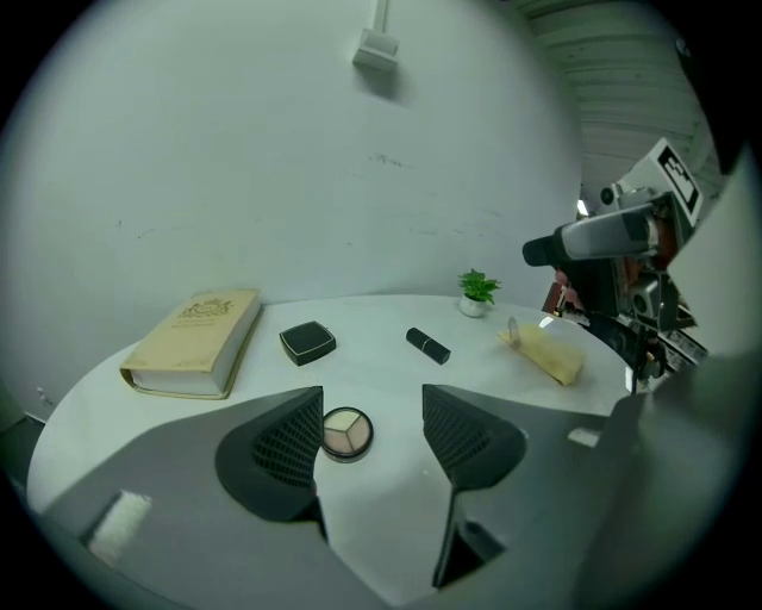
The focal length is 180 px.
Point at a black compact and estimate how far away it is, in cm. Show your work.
Position in the image: (307, 342)
Endpoints: (285, 351), (329, 332)
Size in pixels = sqrt((329 - 285)^2 + (351 - 332)^2) = 48 px
True size: about 6.8 cm
Distance from the camera = focal length * true size / size in pixels = 180 * 6.8 / 48 = 25.5 cm
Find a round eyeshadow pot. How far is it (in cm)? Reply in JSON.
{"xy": [348, 429], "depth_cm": 14.1}
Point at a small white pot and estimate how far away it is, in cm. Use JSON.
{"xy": [472, 307], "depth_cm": 37.0}
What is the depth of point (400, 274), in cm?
46.6
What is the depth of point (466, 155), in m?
0.392
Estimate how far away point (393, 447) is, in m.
0.140
